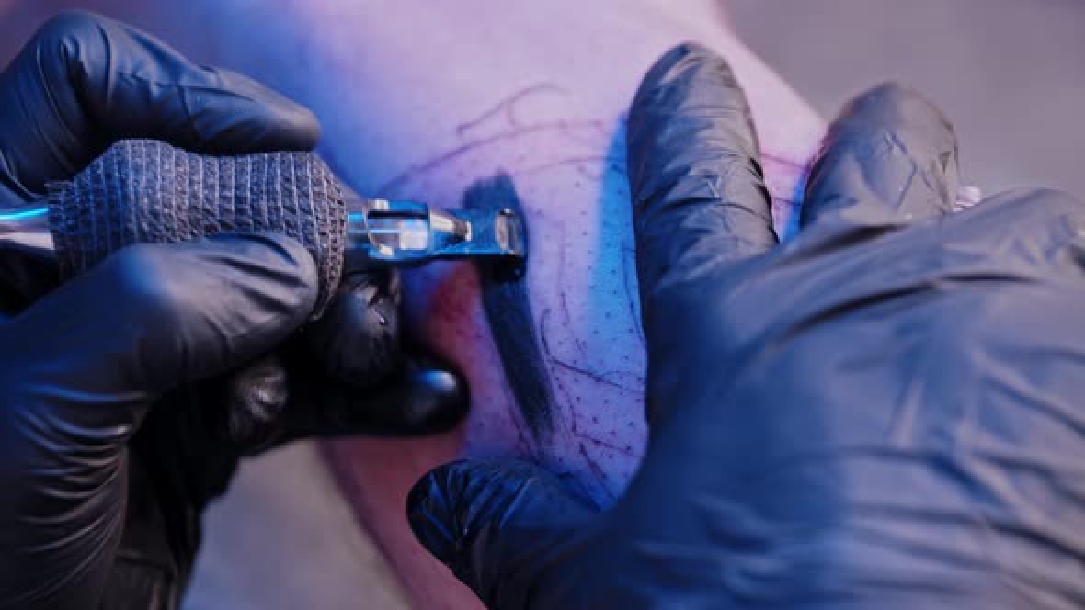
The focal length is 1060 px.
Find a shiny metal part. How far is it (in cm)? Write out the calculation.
Pixel: (429, 234)
Opposite edges: (348, 232), (525, 236)
Apparent span = √((525 - 348)² + (236 - 232)²) = 177 px
Physical span ≈ 3.2 cm
Distance = focal length × physical span / apparent span = 1060 × 3.2 / 177 = 19.2 cm
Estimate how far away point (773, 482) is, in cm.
15.3
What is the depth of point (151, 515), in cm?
21.7
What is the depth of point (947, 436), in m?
0.151
